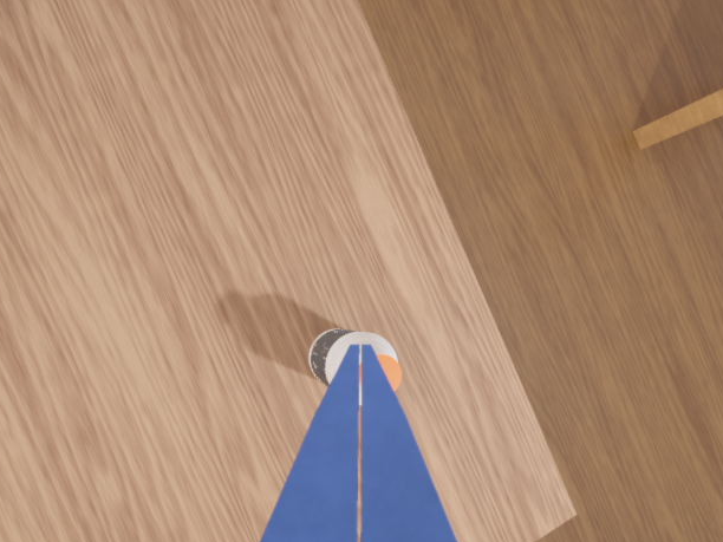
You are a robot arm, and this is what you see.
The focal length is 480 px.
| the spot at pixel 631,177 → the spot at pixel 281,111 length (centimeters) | 132.5 |
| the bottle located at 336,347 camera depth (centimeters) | 39.3 |
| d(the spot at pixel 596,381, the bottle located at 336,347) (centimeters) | 123.2 |
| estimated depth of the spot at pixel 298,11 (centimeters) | 53.5 |
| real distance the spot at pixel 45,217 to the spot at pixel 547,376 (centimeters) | 125.4 |
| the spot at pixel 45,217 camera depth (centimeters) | 45.5 |
